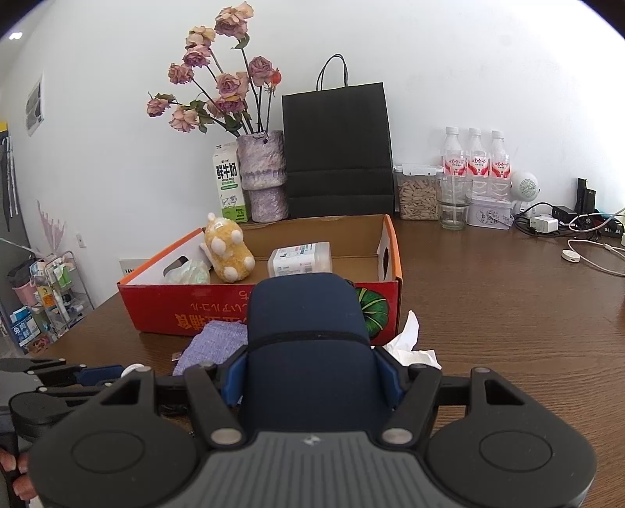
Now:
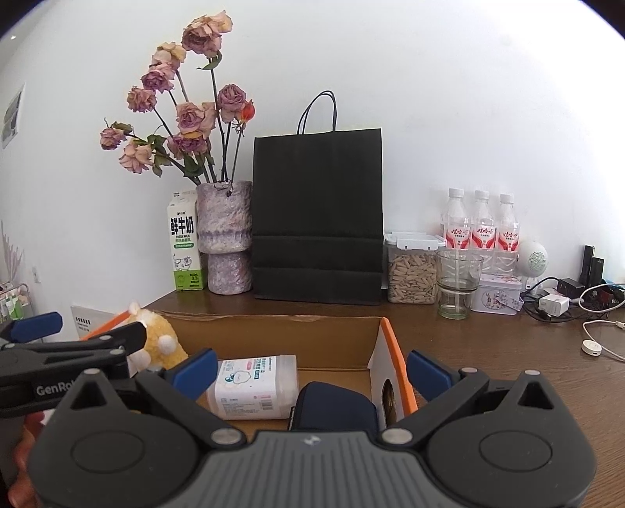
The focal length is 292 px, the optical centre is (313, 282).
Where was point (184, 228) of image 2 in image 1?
[228, 172]
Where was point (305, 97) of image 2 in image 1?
[320, 62]
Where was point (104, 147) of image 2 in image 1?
[151, 115]
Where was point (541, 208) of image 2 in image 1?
[532, 143]
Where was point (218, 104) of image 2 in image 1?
[250, 73]
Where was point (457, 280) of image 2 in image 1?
[453, 198]
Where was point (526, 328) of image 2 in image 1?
[517, 240]
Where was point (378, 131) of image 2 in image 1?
[380, 84]
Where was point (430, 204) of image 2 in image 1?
[431, 140]
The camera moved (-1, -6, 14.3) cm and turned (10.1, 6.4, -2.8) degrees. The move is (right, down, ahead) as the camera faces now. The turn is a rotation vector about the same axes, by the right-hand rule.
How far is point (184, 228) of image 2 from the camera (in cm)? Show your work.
Same point in image 1: (228, 172)
Lens distortion: too large to triangulate
Estimated depth: about 61.5 cm
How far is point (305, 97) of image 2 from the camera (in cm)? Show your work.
Same point in image 1: (320, 62)
Lens distortion: too large to triangulate
Estimated depth: about 56.6 cm
